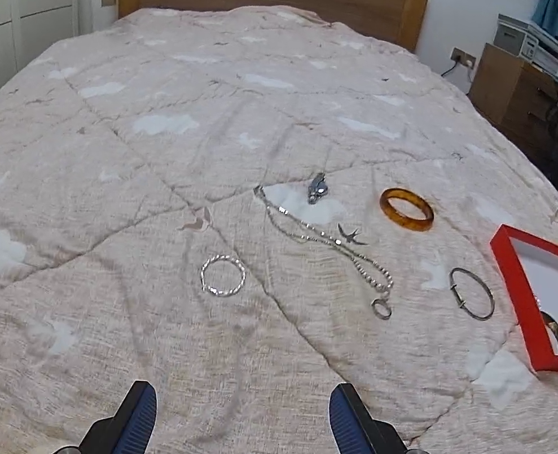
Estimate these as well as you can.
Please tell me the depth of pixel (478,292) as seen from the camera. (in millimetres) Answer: 349
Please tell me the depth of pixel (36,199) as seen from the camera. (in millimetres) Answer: 323
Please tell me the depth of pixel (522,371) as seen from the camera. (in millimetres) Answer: 275
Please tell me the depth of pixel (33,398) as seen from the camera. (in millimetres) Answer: 183
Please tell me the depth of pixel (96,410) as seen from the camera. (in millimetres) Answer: 192
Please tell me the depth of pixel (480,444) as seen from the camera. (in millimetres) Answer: 210
